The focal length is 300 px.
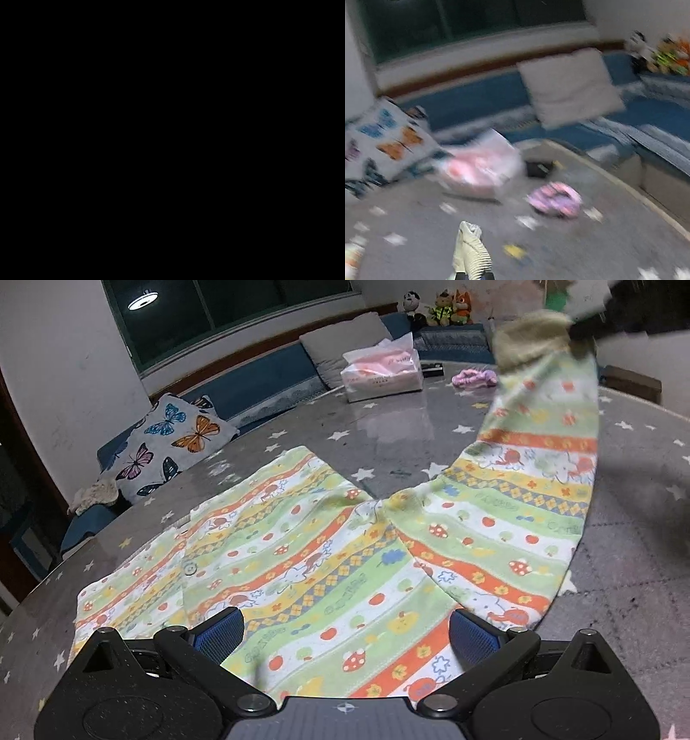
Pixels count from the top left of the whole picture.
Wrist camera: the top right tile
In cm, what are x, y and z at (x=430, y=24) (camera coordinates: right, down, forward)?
(-71.8, -106.1, 250.9)

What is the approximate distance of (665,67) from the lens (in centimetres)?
194.9

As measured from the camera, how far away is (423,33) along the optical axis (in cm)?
250.9

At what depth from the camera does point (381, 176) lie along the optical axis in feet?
4.689

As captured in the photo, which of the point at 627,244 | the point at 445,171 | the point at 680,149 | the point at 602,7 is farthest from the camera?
the point at 602,7

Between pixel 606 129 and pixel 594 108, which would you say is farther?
pixel 594 108

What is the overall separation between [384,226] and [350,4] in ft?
6.834

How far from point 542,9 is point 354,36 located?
1.752 meters

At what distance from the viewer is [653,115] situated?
1.709 metres

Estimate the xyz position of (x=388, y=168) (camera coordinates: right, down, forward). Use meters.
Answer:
(-0.657, 0.131, 1.453)

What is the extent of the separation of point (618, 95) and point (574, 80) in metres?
0.329

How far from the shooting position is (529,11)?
2.751 m

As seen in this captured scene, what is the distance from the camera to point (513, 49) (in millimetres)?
2575

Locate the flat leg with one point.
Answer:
(475, 259)

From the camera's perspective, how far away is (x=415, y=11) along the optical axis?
2.434 metres

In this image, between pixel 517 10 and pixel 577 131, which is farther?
pixel 517 10

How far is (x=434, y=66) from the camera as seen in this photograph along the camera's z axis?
2.382 m

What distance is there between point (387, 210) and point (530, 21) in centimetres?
263.5
